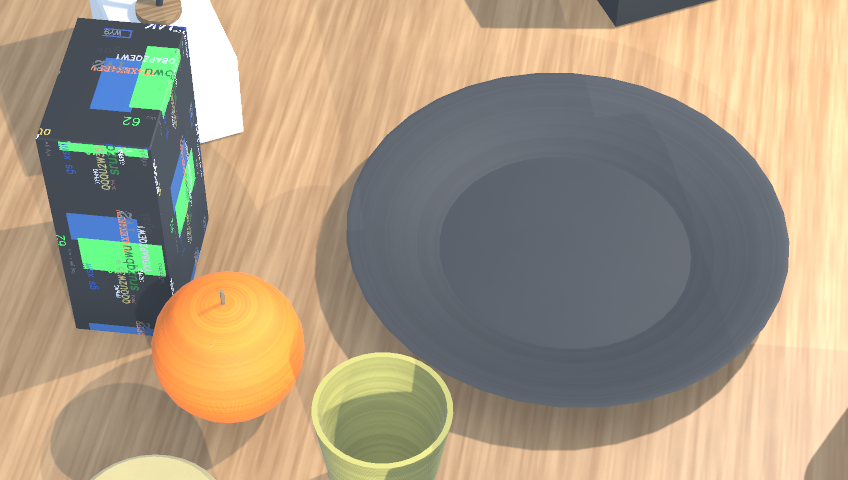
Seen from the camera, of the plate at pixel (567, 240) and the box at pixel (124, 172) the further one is the plate.
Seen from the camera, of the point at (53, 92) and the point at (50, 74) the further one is the point at (50, 74).
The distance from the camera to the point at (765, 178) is 1.107 m.
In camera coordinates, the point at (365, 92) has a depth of 1.185 m.
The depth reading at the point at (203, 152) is 1.148 m.
